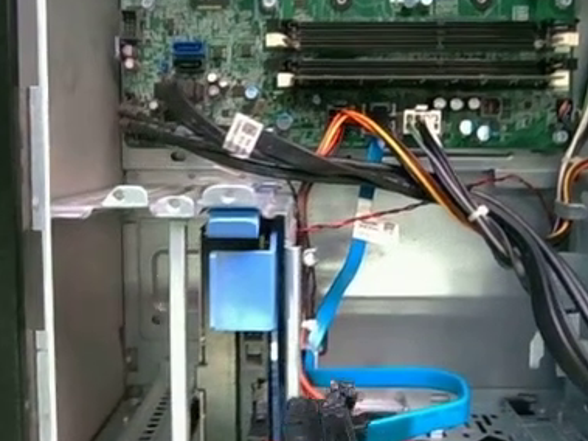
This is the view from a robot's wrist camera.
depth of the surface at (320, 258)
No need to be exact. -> 36 centimetres
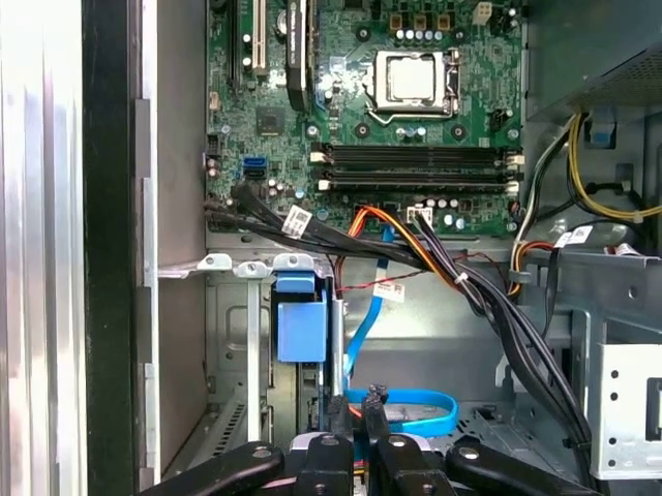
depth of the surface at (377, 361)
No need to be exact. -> 34 centimetres
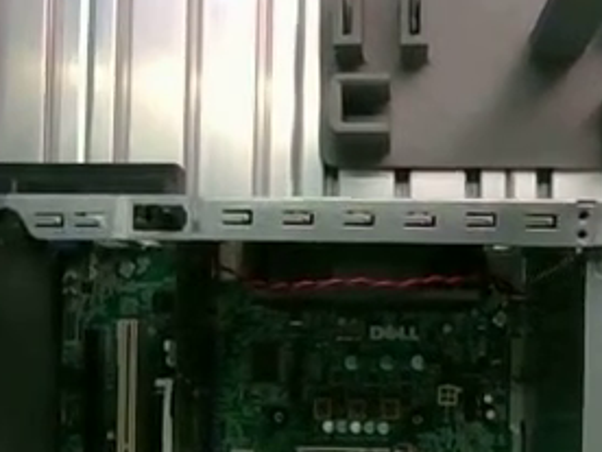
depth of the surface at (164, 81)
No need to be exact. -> 51 centimetres
